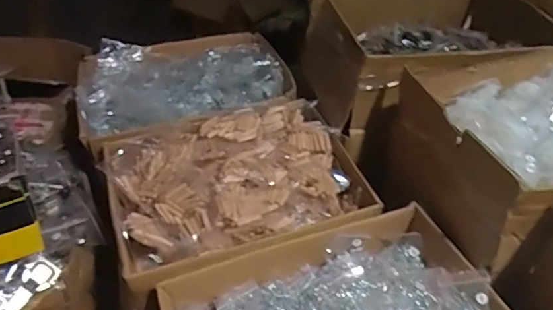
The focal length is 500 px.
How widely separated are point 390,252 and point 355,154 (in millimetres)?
168

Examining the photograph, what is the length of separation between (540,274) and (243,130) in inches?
15.09

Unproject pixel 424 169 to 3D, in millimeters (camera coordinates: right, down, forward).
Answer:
(197, 19, 664)

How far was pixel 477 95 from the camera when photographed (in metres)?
0.653

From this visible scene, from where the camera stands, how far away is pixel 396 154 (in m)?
0.702

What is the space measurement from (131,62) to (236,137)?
0.936 ft

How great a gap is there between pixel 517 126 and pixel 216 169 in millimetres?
375

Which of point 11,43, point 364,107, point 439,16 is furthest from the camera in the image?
point 11,43

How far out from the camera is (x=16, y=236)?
1.750 feet

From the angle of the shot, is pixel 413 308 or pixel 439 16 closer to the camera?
pixel 413 308

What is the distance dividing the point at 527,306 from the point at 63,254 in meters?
0.542

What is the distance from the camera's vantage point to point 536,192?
1.451 feet

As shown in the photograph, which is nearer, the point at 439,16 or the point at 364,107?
the point at 364,107

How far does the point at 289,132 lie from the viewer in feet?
2.269

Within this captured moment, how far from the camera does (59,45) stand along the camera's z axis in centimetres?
101.4

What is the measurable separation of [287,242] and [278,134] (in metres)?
0.183

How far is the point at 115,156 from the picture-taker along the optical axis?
655 mm

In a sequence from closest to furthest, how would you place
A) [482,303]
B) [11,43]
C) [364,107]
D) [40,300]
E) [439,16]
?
[482,303] → [40,300] → [364,107] → [439,16] → [11,43]

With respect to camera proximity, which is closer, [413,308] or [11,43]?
[413,308]

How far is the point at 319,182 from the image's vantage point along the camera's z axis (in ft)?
2.056

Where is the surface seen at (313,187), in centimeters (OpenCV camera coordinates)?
(4.6, 4.1, 62.4)

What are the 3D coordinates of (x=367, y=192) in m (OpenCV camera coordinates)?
(0.112, 0.046, 0.617)

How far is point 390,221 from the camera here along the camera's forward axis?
1.909 feet
